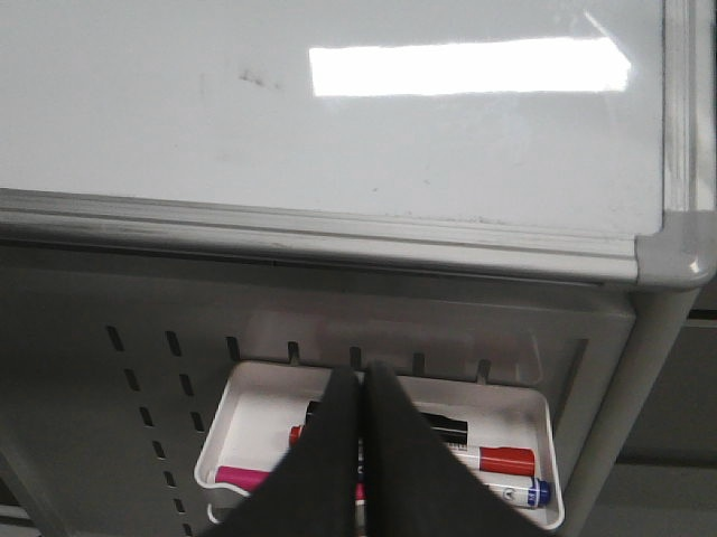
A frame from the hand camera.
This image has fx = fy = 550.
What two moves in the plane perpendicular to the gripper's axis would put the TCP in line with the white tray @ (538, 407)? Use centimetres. 11.4 centimetres to the right; 14.2 centimetres down.
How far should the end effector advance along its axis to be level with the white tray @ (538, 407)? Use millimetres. About 194 millimetres.
